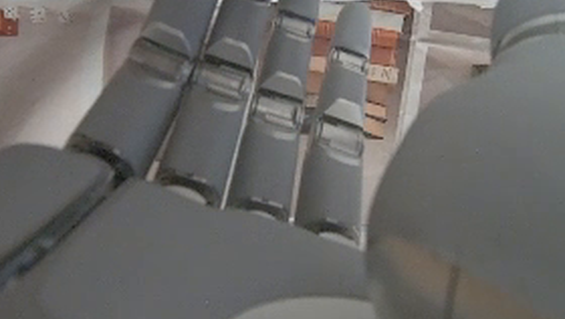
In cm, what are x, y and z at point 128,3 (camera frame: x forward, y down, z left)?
(44.2, -14.4, 15.1)

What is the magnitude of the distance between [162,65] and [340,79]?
0.06 metres

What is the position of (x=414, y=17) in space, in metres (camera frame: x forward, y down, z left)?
(0.440, -0.136, -0.137)

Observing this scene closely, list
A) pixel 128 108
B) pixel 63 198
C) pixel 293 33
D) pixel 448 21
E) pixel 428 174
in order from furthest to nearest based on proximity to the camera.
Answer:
pixel 448 21
pixel 293 33
pixel 128 108
pixel 63 198
pixel 428 174

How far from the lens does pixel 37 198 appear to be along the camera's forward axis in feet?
0.23

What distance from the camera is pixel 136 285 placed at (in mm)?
65

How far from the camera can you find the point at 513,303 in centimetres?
4.6

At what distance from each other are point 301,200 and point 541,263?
0.08 metres

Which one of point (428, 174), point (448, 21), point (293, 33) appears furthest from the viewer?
point (448, 21)

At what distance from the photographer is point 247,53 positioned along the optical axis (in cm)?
11.4

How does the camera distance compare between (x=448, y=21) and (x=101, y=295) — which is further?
(x=448, y=21)

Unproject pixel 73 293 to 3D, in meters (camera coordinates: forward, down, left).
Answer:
(0.062, 0.015, 0.026)

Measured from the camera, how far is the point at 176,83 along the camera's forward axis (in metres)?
0.10

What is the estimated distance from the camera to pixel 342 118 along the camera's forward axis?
0.14m

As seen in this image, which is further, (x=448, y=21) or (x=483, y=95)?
(x=448, y=21)

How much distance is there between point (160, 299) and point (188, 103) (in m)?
0.05

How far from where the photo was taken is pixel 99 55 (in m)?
0.45

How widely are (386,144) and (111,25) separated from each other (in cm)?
29.9

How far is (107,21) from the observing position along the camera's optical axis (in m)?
0.45

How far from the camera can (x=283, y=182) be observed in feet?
0.39

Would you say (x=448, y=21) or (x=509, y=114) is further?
(x=448, y=21)

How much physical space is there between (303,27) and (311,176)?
0.04 m

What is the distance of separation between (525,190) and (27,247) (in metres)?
0.06
